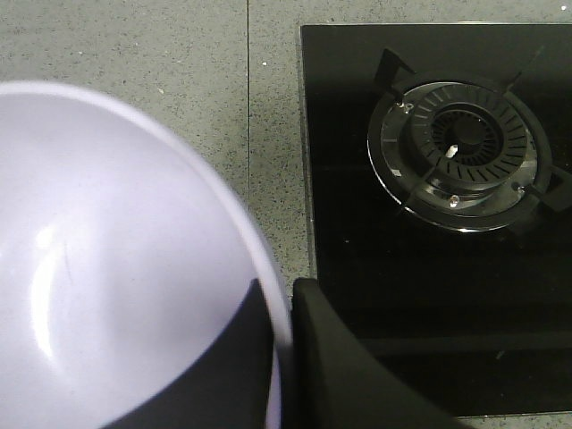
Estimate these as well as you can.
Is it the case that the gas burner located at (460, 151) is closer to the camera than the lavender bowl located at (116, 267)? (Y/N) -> N
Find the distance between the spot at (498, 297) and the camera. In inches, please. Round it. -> 15
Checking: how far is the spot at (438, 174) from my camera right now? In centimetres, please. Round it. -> 40
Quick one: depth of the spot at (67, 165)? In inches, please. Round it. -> 6
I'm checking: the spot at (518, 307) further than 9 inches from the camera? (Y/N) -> Y
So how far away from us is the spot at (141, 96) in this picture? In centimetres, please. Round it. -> 46
